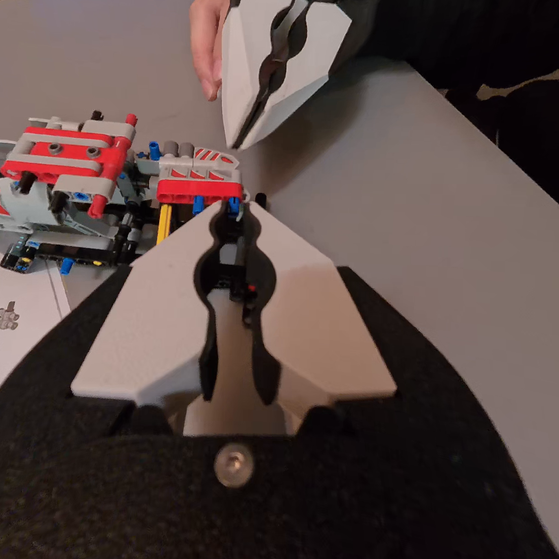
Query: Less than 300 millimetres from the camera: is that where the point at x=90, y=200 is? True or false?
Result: true
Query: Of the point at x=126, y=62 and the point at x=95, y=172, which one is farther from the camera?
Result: point at x=126, y=62
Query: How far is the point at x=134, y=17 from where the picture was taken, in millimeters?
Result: 314
